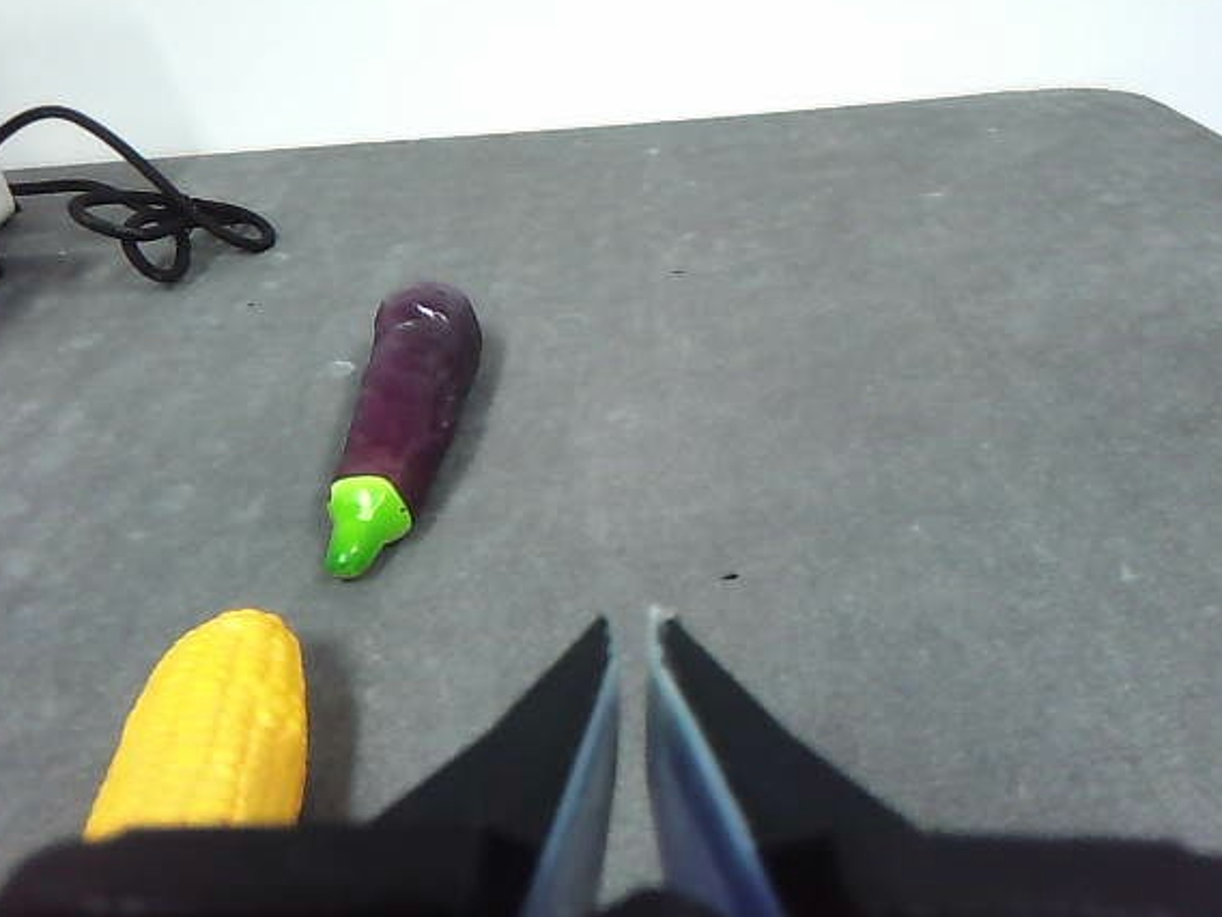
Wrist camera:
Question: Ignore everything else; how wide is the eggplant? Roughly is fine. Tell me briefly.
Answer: The eggplant is roughly 0.04 m across.

